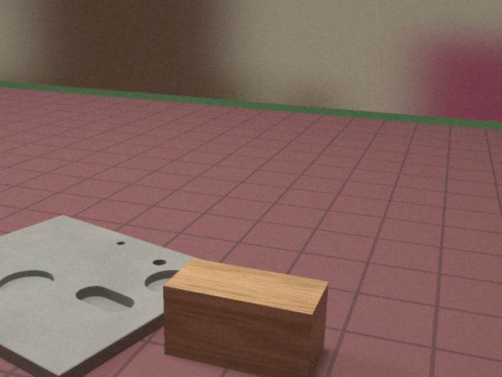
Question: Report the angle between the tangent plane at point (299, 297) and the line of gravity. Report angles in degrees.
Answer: 90

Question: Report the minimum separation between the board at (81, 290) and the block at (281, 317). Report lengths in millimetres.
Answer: 12

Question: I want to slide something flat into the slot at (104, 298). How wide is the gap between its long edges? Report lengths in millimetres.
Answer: 24

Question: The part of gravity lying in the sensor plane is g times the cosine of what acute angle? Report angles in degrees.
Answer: 18

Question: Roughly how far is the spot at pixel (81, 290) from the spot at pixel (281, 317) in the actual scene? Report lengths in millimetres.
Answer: 170

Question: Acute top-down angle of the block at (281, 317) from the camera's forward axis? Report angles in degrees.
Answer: 71

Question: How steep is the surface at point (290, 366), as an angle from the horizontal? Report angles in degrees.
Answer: 90

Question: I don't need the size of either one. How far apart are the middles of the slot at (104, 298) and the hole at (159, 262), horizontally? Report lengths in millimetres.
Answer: 69

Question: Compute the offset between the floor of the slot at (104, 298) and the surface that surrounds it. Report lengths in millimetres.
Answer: 9

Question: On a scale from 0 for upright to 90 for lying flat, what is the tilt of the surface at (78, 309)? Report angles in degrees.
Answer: 90

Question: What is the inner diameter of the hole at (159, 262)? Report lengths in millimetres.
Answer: 11

